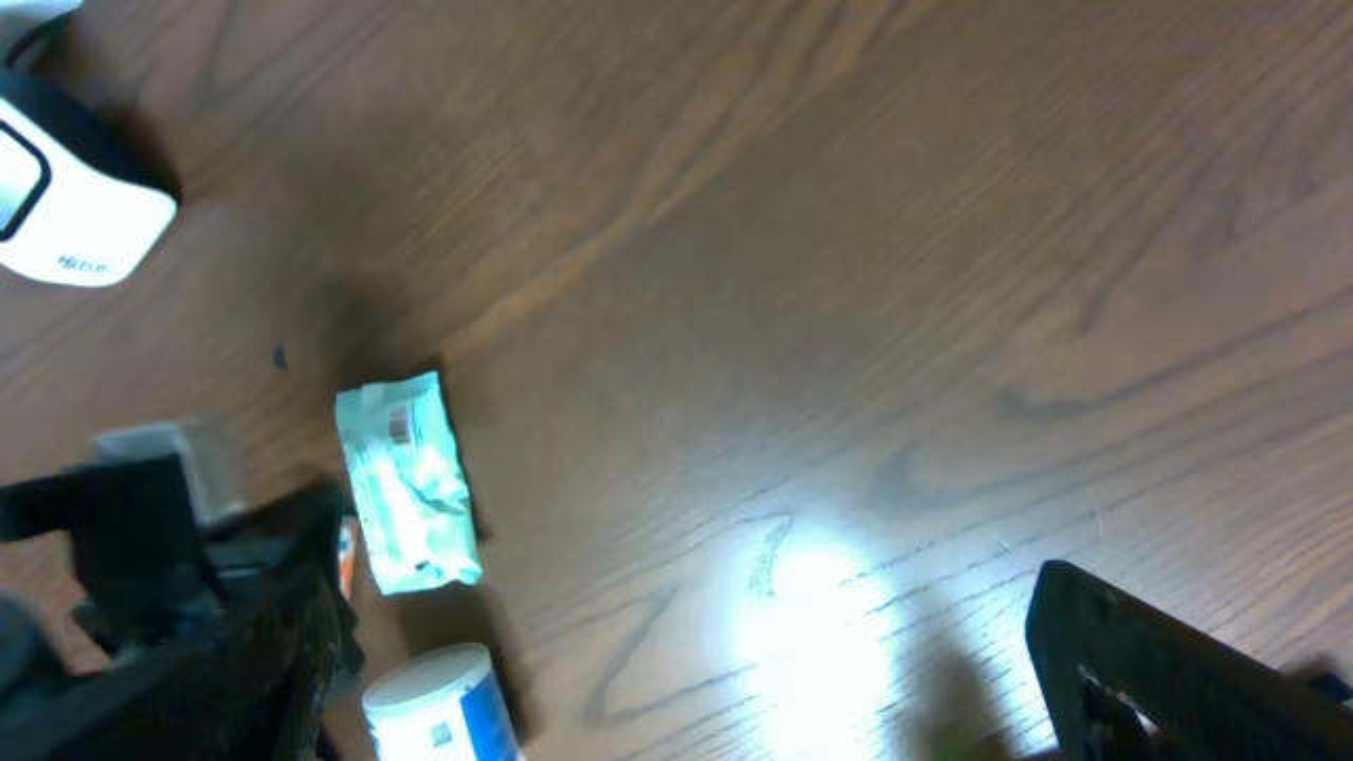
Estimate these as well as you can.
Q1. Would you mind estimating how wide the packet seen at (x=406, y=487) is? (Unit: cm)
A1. The packet seen at (x=406, y=487): about 7.4 cm.

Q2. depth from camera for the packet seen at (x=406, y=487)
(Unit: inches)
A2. Its depth is about 16.2 in.

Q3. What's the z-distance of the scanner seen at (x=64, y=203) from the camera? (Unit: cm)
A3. Roughly 39.7 cm.

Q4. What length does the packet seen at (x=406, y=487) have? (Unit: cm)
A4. Looks like 13.0 cm.

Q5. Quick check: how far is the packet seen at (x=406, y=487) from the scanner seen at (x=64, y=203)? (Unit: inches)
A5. Close to 10.1 in.

